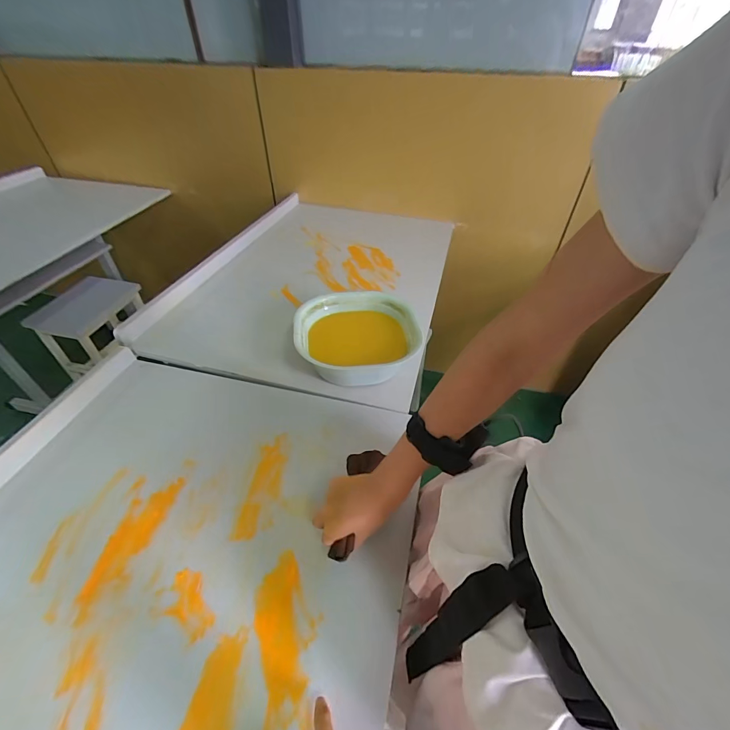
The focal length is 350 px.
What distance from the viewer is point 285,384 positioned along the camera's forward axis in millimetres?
682

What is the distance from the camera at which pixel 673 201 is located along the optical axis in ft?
0.530

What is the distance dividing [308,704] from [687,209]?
511 millimetres

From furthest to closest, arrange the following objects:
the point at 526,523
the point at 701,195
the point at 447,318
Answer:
the point at 447,318
the point at 526,523
the point at 701,195

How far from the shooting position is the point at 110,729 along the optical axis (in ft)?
1.152

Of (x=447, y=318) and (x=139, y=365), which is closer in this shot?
(x=139, y=365)

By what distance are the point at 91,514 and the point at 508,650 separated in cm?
54.4

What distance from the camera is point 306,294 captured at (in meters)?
0.975

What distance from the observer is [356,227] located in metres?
1.261

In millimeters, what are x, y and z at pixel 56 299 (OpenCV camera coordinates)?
(-1224, -260, 1404)

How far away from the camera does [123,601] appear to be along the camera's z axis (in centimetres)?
42.4

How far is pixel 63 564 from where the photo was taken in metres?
0.451

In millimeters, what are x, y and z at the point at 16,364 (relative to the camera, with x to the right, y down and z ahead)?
(-1356, -1, 1380)

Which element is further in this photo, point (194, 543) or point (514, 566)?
point (194, 543)

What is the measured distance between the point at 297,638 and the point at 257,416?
0.336 metres

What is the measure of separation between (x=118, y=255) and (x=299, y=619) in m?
1.835

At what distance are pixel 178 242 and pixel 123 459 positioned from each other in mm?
1626

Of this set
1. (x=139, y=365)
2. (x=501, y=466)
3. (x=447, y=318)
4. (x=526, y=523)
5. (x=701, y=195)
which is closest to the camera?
(x=701, y=195)

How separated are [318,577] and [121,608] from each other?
0.763 ft

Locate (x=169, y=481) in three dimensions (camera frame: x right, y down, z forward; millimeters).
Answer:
(-297, 177, 538)

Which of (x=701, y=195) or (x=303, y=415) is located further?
(x=303, y=415)

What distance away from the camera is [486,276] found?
1384mm

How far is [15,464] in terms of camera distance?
1.731 ft
